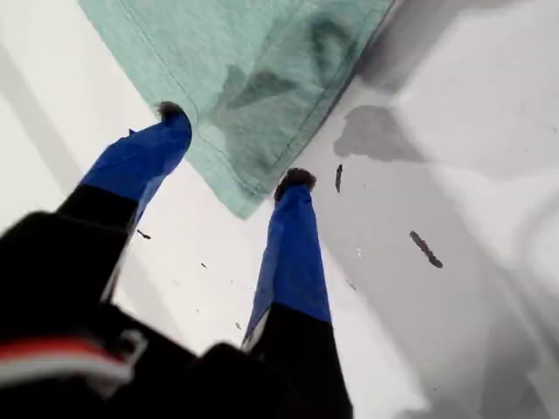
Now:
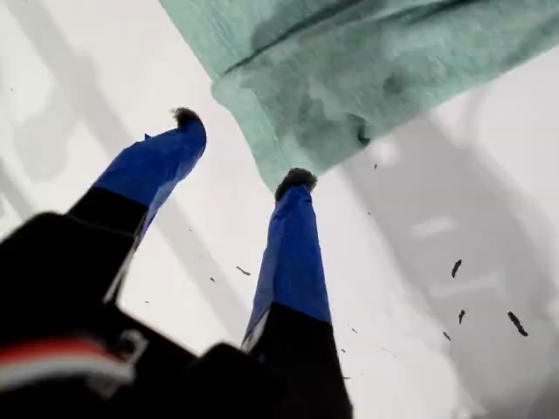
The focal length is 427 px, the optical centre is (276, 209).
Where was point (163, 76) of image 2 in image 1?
[46, 21]
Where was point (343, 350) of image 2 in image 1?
hidden
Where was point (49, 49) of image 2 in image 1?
out of view
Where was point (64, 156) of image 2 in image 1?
out of view
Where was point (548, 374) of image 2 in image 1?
[464, 328]
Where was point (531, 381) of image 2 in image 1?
[448, 343]
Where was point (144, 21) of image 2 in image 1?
out of view
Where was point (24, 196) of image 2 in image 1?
out of view
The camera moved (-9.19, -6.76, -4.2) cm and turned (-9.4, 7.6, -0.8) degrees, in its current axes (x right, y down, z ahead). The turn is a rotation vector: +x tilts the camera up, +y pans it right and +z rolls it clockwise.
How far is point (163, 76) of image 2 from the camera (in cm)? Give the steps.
Same point in image 1: (46, 21)
Lens distortion: small
With the camera's turn undone = (46, 21) rotated by (9.4, -7.6, 0.8) degrees = (-58, -98)
Disparity in x = -58 - 163 = -221 px
Pixels from centre = -58 - 276 = -334 px
Depth = (focal length · move right - pixels from centre · move ahead) / disparity = (427 · (-9.19) - (-334) · (-4.2)) / (-221) = (-3924.13 - 1402.8) / (-221) = -5326.93 / (-221) = 24.1 cm
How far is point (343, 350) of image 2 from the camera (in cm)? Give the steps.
Same point in image 1: hidden, so can't triangulate
Depth by eye ≈ 29.3 cm
